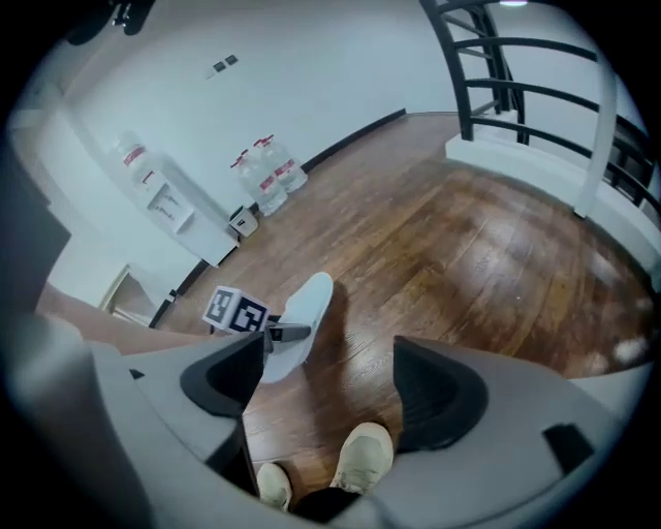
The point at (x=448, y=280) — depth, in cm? Measured from the camera, the point at (x=448, y=280) is 37 cm away.
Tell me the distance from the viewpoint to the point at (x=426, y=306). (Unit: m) The point at (x=426, y=306) sits 0.36 m from the camera.
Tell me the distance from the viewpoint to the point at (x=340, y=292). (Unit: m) The distance between the lens and the point at (x=340, y=292) is 0.52 m.
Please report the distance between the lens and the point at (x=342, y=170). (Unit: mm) From the viewpoint of this photo, the point at (x=342, y=170) is 1132 mm away.
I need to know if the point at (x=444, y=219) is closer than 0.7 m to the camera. yes
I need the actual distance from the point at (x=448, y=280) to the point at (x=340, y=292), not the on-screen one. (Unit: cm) A string stretched from the point at (x=448, y=280) to the point at (x=340, y=292) would measure 33 cm.
